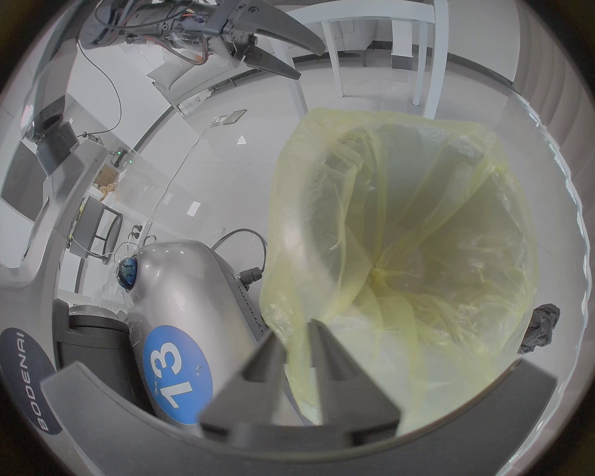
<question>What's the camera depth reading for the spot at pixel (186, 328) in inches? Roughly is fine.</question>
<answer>around 5 inches</answer>
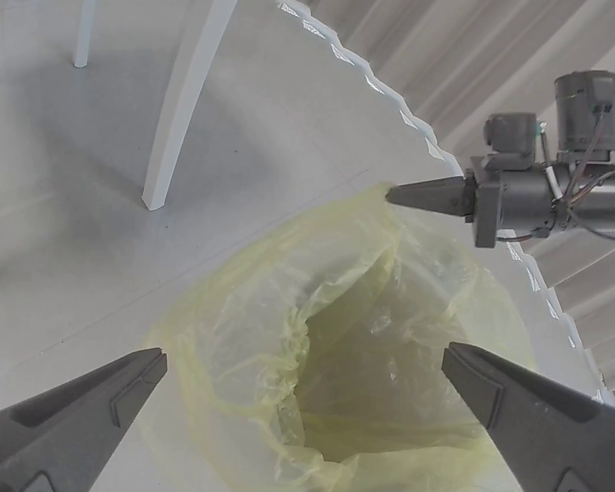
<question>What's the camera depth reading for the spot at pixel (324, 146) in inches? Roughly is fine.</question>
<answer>around 30 inches</answer>
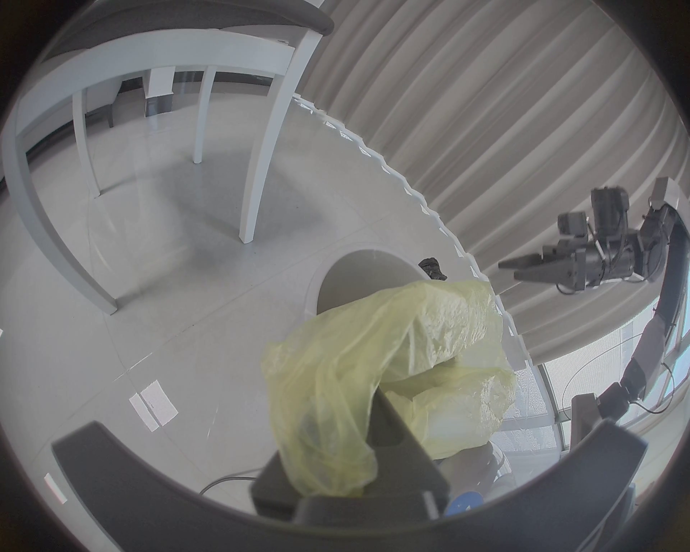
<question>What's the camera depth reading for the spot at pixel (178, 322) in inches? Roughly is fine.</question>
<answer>around 11 inches</answer>
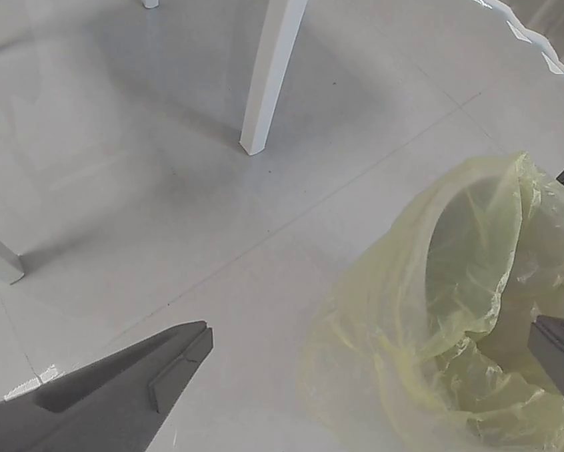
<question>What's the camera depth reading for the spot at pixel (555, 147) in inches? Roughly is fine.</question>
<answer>around 26 inches</answer>
